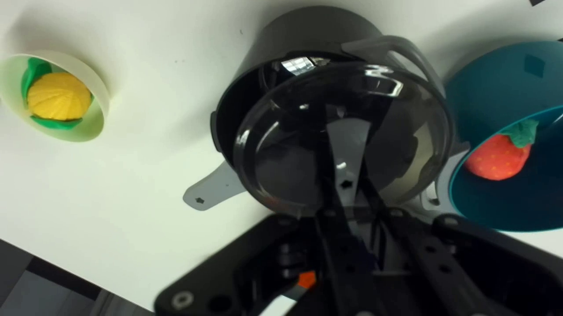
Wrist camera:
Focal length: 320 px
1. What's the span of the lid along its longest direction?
11.0cm.
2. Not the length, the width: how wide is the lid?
6.8cm.
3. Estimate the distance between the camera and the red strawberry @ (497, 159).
22.2cm.
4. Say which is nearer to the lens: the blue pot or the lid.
The lid.
